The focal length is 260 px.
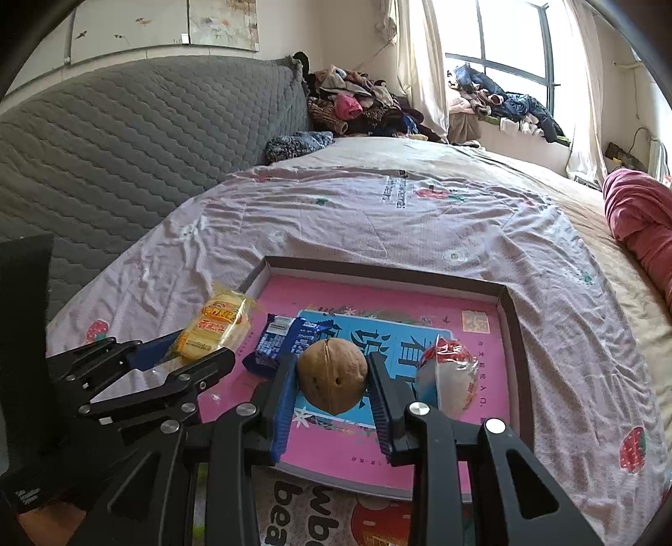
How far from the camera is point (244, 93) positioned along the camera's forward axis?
2.648ft

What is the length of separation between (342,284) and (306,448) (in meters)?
0.19

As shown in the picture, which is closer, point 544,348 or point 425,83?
point 544,348

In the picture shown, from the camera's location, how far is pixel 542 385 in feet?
0.60

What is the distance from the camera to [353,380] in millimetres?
104

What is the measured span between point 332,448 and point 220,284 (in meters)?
0.26

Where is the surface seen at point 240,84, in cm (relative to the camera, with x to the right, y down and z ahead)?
(-39.7, -88.9, 77.1)

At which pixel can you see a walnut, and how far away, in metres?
[332,376], 0.103 metres

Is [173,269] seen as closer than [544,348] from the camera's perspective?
No

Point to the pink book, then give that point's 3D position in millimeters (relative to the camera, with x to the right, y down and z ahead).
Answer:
(494, 381), at (151, 82, 198)

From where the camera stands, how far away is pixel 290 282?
327 mm

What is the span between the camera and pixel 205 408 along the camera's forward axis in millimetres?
205

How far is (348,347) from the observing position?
0.11m

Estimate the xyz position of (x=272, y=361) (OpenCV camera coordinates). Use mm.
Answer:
(-54, 60, 220)

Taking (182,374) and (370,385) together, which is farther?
(182,374)

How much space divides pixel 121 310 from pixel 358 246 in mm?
391

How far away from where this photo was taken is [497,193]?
20.89 inches

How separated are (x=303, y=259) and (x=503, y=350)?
25.5 cm

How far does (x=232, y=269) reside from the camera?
0.36 metres
